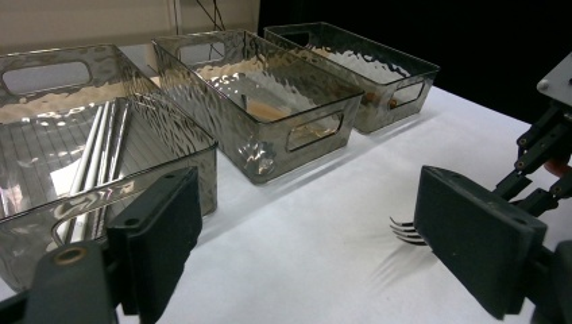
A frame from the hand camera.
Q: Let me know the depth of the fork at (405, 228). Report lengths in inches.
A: 10.6 inches
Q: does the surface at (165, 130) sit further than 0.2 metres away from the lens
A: Yes
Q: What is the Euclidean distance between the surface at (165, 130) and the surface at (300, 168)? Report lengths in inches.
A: 6.1 inches
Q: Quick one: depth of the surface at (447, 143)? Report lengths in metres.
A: 0.421 metres
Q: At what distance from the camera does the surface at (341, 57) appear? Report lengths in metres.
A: 0.581 metres
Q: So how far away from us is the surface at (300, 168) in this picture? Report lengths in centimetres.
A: 34.0 centimetres
